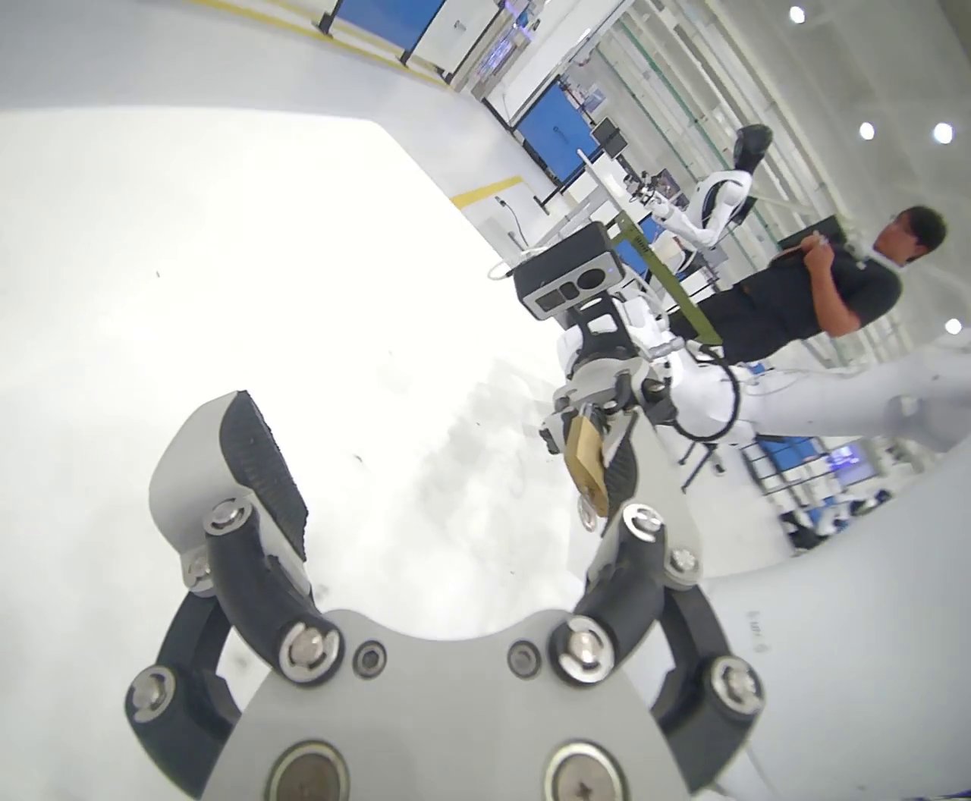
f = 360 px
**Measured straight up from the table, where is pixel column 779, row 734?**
113 mm

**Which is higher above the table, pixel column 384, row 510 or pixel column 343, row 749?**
pixel column 343, row 749

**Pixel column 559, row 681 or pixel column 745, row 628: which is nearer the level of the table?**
pixel column 745, row 628

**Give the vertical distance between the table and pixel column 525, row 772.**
181 mm

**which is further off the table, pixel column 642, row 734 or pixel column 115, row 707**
pixel column 642, row 734

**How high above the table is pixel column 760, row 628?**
126 mm

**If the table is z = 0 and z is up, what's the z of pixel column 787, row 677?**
134 mm

